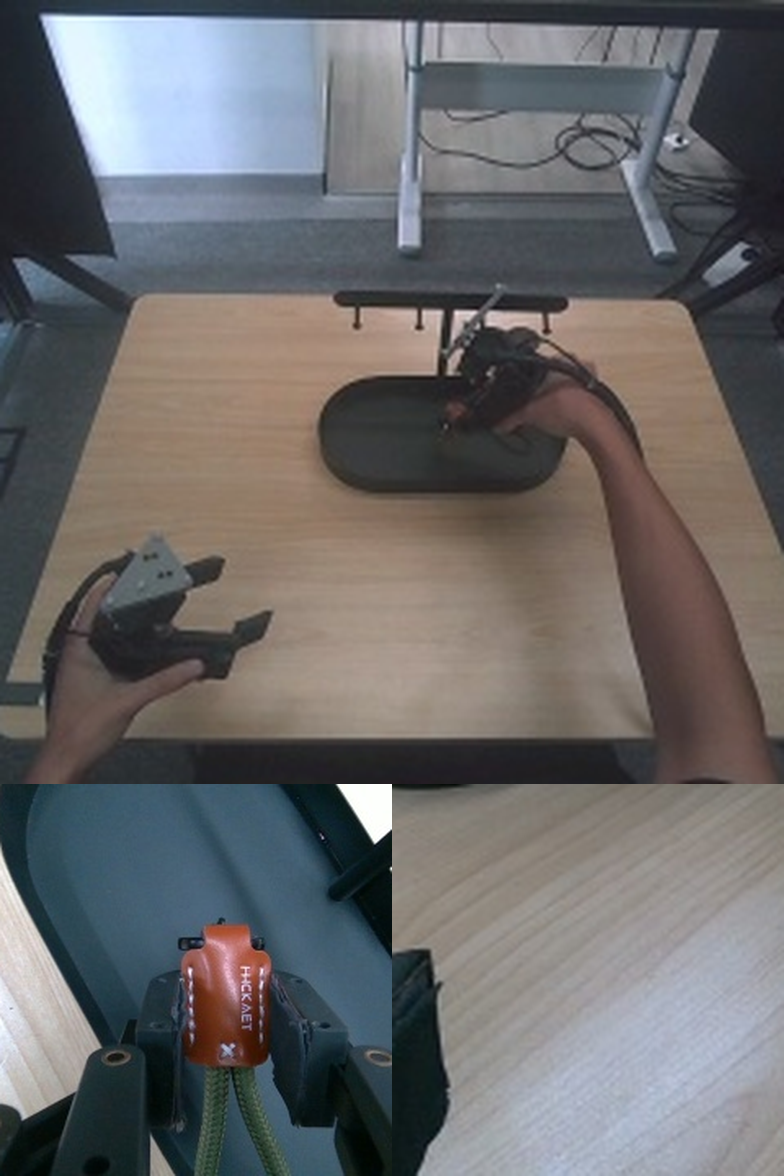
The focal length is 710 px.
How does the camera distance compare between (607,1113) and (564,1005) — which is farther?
(564,1005)

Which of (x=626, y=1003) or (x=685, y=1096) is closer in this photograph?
(x=685, y=1096)

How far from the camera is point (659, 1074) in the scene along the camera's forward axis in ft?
0.709

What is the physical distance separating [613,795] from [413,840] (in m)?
0.085

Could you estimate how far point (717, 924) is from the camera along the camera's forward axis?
0.256 metres

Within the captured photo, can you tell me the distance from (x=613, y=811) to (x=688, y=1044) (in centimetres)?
11.5

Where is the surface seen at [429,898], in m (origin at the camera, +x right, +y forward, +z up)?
(-0.056, 0.257, 0.029)

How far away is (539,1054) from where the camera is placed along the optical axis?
0.219 m

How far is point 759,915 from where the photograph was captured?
0.853ft

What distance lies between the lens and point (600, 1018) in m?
0.228

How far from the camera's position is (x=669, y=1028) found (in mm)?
227

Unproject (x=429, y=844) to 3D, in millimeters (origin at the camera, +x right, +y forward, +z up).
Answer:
(-60, 274, 51)

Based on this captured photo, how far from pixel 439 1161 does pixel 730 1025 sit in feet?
0.330

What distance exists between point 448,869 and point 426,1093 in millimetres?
178

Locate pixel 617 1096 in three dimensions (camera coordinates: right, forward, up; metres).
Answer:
(0.009, 0.211, -0.035)

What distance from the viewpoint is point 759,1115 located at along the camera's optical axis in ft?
0.685

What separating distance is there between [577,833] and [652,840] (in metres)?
0.030

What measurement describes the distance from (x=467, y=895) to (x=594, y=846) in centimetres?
5.4

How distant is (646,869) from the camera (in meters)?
0.272

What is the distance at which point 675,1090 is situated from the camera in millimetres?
213
